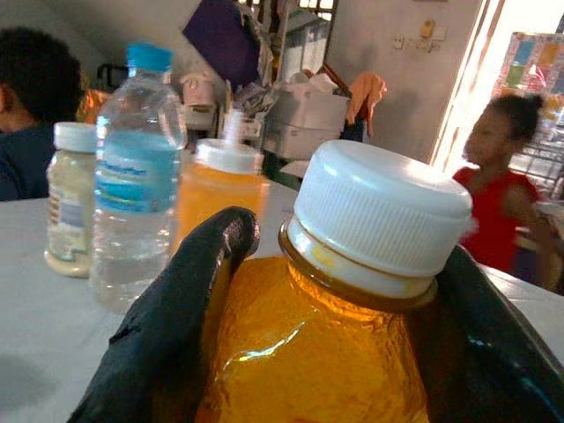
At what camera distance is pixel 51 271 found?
328 millimetres

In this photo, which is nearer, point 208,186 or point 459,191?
point 459,191

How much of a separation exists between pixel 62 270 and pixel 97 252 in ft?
0.22

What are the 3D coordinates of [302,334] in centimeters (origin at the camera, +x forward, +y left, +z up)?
(6.4, -0.4, -2.3)

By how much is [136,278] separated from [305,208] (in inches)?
10.07

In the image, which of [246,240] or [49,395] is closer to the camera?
[246,240]

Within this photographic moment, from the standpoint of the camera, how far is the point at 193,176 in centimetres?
20.6

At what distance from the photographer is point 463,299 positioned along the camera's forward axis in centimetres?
6.3

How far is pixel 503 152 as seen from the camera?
1.02 meters

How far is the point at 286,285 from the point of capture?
0.07m

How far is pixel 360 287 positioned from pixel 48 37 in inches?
40.84

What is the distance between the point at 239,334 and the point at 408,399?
1.37 inches

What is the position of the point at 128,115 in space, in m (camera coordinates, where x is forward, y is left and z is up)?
(0.244, 0.105, 0.062)

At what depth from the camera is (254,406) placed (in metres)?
0.07

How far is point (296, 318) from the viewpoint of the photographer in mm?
65

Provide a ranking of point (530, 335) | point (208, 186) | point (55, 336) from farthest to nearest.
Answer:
point (55, 336), point (208, 186), point (530, 335)

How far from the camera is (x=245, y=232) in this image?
0.08 metres

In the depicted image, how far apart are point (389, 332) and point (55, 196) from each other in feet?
1.04

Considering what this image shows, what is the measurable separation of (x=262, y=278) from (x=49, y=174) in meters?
0.30

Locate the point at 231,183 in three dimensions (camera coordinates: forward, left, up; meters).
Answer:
(0.203, 0.028, 0.013)

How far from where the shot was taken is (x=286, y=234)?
72 mm

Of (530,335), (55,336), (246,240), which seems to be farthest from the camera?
(55,336)

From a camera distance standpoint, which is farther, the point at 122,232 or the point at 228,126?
the point at 122,232
